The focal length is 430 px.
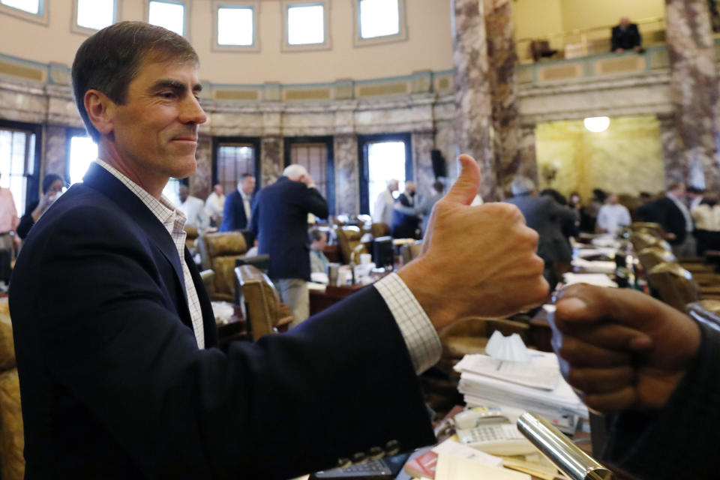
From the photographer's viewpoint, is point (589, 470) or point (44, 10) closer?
point (589, 470)

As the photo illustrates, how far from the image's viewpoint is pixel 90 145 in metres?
11.0

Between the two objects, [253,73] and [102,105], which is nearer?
[102,105]

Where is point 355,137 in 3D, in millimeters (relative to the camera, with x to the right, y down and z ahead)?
(-140, -2945, 12438)

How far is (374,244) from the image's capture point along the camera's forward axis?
13.9ft

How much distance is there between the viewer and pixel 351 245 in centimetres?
578

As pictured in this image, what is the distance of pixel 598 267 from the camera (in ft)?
13.3

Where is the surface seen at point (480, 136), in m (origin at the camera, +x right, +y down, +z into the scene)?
(2.66, -2.28, 9.57)

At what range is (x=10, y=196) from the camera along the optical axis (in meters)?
5.76

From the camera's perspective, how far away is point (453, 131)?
460 inches

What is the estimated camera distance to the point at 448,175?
11.6m

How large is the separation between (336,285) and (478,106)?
7432 millimetres

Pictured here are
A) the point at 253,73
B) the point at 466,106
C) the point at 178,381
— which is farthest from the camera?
the point at 253,73

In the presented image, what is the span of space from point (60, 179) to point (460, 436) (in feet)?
17.7

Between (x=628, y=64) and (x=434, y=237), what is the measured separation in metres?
12.0

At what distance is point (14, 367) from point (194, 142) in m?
0.82

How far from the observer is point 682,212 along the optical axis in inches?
245

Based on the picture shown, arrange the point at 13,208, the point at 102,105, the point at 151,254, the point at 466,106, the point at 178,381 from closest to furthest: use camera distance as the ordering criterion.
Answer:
the point at 178,381 → the point at 151,254 → the point at 102,105 → the point at 13,208 → the point at 466,106

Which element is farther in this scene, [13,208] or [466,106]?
[466,106]

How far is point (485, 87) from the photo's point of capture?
9.69m

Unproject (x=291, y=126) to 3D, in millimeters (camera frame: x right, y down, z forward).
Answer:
(-2009, -3327, 12656)

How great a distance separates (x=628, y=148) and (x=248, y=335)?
15136 millimetres

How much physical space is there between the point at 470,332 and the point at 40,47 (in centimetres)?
1273
